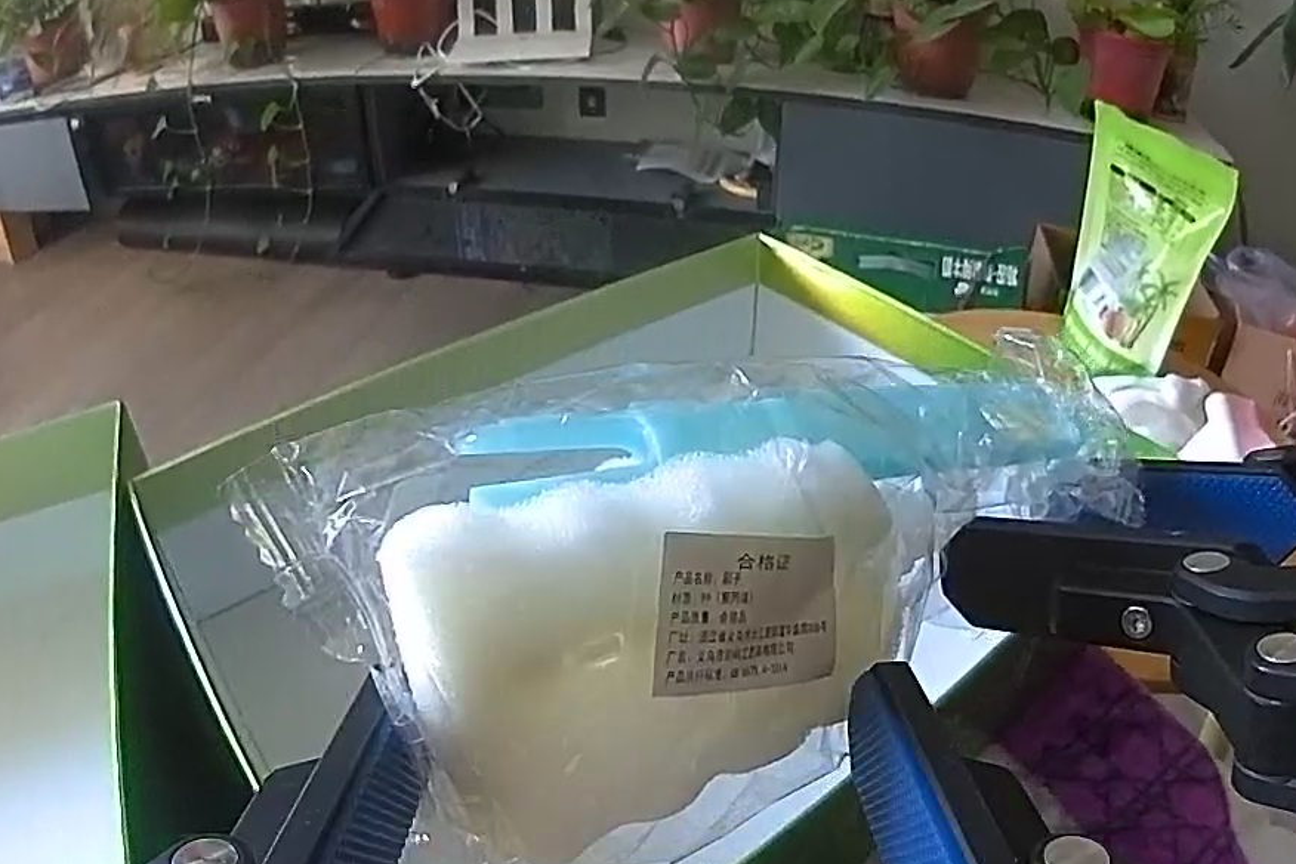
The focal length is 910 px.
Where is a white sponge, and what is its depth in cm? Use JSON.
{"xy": [608, 663], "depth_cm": 10.0}
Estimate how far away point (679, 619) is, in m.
0.103
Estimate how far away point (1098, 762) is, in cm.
25.0
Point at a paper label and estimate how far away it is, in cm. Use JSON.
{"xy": [747, 614], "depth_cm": 10.7}
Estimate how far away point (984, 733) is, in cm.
24.3
